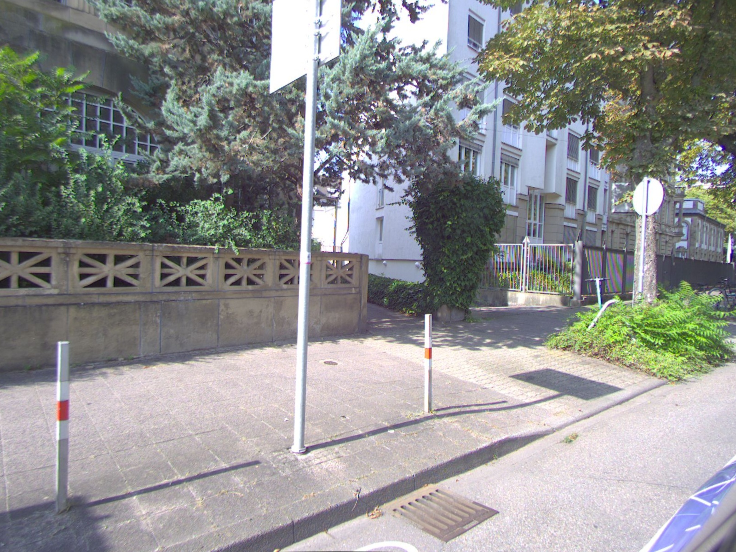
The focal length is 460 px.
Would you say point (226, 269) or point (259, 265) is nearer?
point (226, 269)

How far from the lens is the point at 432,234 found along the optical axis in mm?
10065

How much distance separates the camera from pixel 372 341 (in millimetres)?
7564

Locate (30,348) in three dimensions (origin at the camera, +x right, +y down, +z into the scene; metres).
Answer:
(-3.62, 0.75, 4.68)

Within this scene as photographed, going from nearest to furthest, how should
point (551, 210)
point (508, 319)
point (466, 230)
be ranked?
point (466, 230) < point (508, 319) < point (551, 210)

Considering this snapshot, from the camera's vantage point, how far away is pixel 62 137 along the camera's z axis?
5.39 m

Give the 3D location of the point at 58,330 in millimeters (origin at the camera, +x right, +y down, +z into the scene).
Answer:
(-3442, 589, 4866)

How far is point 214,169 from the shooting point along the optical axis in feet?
21.0

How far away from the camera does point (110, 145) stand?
18.7 feet

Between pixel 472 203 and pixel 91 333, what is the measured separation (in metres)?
7.38

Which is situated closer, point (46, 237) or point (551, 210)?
point (46, 237)

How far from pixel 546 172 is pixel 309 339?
2290cm

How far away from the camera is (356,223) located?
106 feet

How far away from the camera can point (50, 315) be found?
4777mm

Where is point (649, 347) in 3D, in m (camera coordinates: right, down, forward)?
(4.39, 1.08, 7.46)

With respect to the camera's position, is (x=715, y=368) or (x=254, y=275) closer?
(x=254, y=275)

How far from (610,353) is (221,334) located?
20.0 feet

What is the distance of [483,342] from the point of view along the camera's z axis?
26.2 feet

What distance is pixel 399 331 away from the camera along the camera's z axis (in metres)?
8.61

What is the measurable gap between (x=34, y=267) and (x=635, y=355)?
8248mm

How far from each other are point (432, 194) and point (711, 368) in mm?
5599

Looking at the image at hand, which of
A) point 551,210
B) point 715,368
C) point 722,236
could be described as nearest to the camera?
point 715,368

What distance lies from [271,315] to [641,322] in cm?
592
